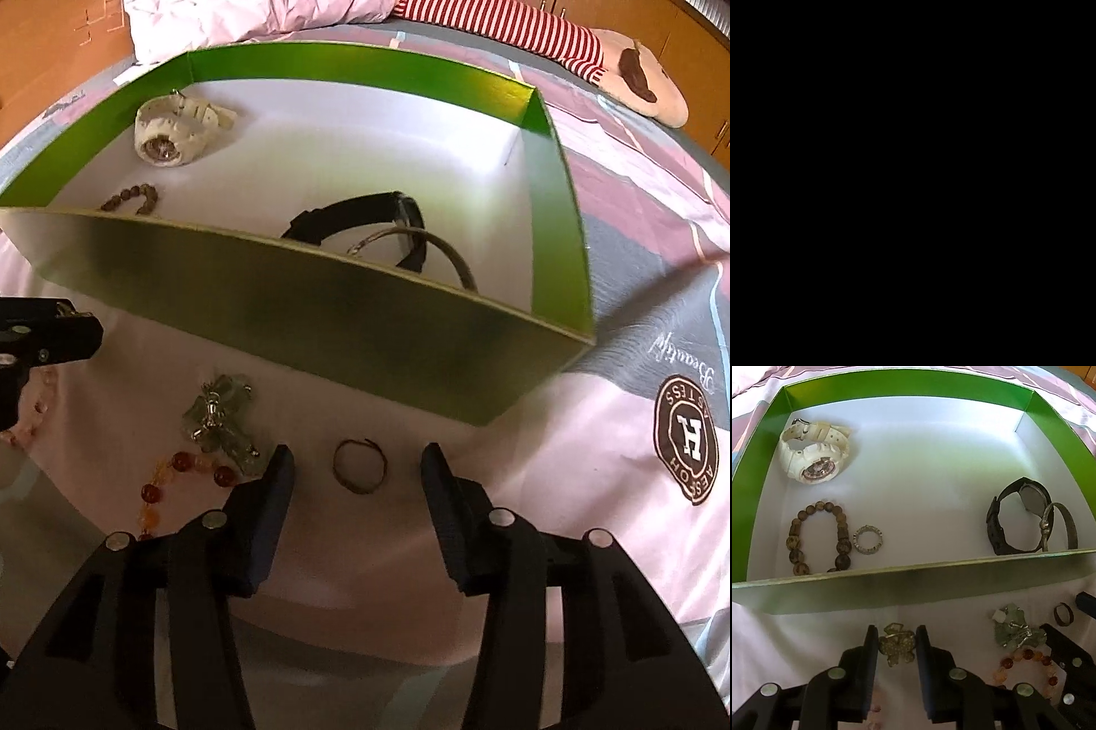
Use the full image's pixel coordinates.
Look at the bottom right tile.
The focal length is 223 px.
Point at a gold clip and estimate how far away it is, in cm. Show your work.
Position in the image: (897, 643)
Edge pixels: (897, 622), (897, 664)
Size in the image = 664 - 622 = 42 px
True size: about 2.5 cm
Depth = focal length * true size / size in the image = 223 * 2.5 / 42 = 13.3 cm
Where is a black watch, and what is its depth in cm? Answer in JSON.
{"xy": [1011, 519], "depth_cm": 17.1}
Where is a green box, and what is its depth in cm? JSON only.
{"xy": [732, 491], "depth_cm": 9.6}
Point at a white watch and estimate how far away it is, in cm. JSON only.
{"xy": [809, 450], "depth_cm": 13.8}
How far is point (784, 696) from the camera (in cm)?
6.7
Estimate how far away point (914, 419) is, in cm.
20.2
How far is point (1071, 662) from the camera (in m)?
0.102
